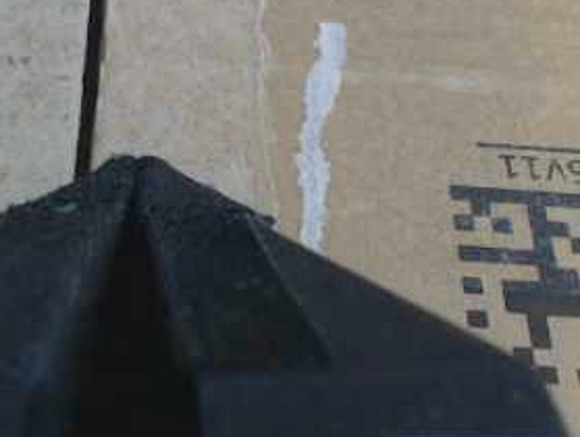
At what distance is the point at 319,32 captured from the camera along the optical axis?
0.613 ft

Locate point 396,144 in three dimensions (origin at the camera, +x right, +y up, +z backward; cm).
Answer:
(1.4, 1.0, -18.2)

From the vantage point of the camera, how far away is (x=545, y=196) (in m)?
0.183

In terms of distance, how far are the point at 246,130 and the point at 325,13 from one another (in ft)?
0.074

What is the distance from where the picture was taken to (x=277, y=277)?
102 millimetres

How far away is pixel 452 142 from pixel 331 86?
1.8 centimetres

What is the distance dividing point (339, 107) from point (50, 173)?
0.133 ft

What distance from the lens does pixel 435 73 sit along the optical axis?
18.7 cm

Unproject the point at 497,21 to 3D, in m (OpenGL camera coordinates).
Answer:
(0.030, 0.028, -0.193)

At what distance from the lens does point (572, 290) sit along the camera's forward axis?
0.584ft

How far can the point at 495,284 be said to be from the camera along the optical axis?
0.176 m

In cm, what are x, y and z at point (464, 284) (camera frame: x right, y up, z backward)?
(2.2, -0.8, -17.6)

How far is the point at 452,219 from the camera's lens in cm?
17.9

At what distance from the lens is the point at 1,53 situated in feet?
0.582

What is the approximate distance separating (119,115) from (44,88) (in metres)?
0.011

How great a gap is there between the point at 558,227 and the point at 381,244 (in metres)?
0.024

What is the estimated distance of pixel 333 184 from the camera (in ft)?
0.583
